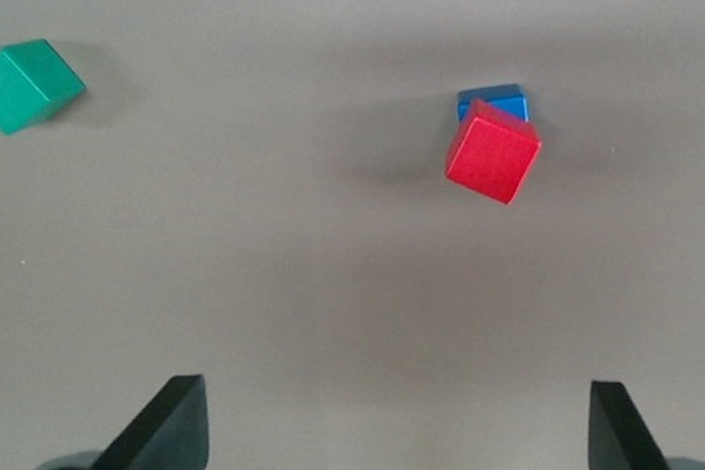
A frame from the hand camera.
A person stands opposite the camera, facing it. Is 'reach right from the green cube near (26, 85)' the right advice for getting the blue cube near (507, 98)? no
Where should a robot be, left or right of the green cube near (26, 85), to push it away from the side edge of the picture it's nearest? left
